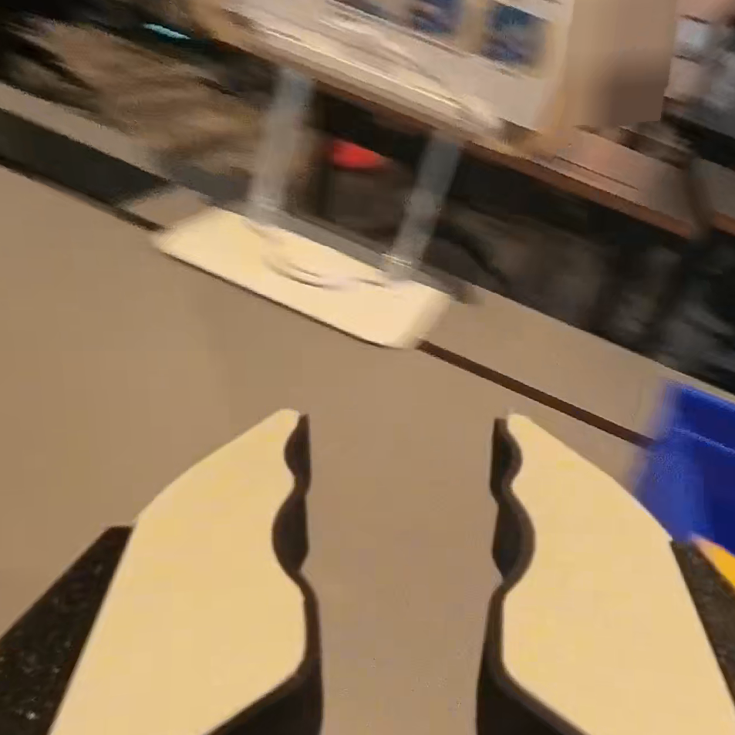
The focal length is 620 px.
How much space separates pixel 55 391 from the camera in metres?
0.377

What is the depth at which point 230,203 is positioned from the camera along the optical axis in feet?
2.227

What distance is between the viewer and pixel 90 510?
1.016ft

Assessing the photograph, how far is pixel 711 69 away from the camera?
2068 mm

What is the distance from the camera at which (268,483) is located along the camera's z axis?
10.0 cm

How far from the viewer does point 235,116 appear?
3.882 metres

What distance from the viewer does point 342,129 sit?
74.16 inches

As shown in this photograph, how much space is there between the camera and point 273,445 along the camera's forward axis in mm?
110
